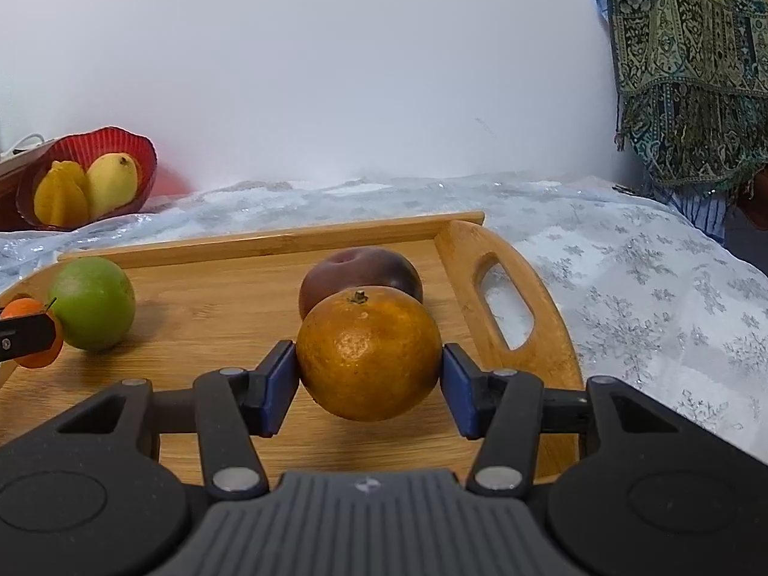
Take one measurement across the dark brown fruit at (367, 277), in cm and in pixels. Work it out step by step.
Real size ≈ 6.2 cm
Edge pixels: (300, 287), (416, 271)
Size in the image = √((416 - 300)² + (287 - 271)²) = 117 px
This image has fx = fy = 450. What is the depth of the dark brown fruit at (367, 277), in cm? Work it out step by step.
Depth = focal length · real size / size in the image = 450 · 6.2 / 117 = 23.8 cm
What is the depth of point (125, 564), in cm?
3.6
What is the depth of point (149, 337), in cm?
25.9
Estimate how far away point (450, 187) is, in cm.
52.9
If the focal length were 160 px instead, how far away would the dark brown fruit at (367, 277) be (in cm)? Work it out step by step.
Depth = focal length · real size / size in the image = 160 · 6.2 / 117 = 8.5 cm
